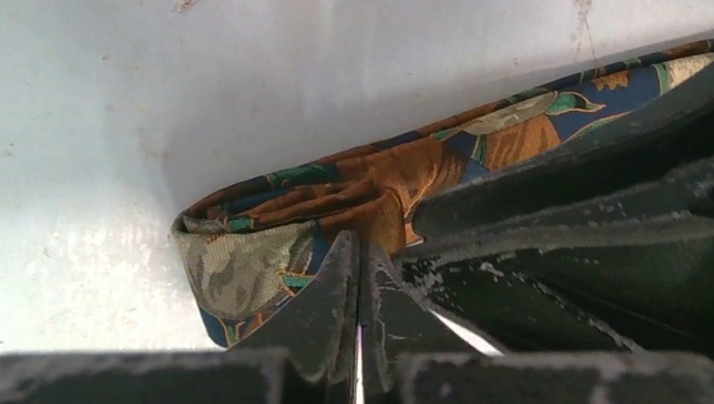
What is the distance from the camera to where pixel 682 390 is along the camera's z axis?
0.108ft

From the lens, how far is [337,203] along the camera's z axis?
0.552ft

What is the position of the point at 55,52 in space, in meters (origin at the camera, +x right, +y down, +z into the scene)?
(-0.075, -0.037, 0.138)

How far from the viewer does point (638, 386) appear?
3.3 centimetres

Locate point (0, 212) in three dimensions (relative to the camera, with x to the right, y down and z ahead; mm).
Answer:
(-92, 3, 144)

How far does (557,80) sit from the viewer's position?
219mm

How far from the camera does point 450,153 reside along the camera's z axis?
188 millimetres

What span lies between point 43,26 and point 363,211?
0.10m

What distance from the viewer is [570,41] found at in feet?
0.71

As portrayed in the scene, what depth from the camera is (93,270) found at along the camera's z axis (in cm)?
16.0

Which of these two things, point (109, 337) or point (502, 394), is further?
point (109, 337)

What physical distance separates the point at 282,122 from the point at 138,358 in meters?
0.14

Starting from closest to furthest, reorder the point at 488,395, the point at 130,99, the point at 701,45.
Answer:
the point at 488,395 < the point at 130,99 < the point at 701,45

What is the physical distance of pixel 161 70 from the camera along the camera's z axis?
15.0 centimetres

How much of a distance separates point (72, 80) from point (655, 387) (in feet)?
0.48

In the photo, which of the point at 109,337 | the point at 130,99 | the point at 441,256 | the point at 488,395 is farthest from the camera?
the point at 109,337

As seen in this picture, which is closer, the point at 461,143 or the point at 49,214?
the point at 49,214

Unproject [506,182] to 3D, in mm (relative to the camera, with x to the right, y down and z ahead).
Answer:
(39, -5, 145)

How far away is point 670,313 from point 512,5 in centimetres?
12.9

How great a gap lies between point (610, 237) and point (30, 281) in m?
0.15

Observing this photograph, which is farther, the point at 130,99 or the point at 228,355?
the point at 130,99

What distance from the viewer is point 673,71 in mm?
241

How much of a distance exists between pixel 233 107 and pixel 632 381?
0.15 m
